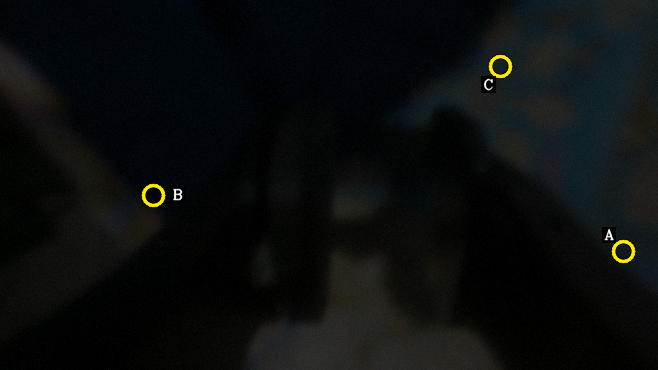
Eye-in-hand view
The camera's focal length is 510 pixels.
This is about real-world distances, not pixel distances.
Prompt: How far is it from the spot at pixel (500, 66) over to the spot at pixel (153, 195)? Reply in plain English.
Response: My estimate is 12.8 cm.

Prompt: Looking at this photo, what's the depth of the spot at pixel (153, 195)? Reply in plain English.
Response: 18.7 cm.

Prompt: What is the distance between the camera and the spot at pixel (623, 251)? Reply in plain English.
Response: Estimated at 17.4 cm.

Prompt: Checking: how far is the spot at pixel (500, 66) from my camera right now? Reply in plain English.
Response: Estimated at 16.6 cm.

